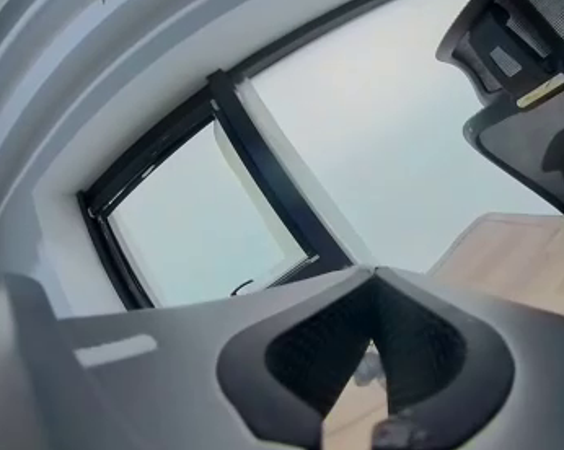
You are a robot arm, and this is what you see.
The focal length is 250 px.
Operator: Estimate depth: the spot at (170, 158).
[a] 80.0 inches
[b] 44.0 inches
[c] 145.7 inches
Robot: b
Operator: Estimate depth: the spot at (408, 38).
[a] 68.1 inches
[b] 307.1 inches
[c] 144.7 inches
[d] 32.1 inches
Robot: d
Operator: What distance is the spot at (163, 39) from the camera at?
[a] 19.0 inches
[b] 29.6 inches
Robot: b
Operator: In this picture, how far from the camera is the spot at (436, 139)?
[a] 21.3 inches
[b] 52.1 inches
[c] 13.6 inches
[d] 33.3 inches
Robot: d
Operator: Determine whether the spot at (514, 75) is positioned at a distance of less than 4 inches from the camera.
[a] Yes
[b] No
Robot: b
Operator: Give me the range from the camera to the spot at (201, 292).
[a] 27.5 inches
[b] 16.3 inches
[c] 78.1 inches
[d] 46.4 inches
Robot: d
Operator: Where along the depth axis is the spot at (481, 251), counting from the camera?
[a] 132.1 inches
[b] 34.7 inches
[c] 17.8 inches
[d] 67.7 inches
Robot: c
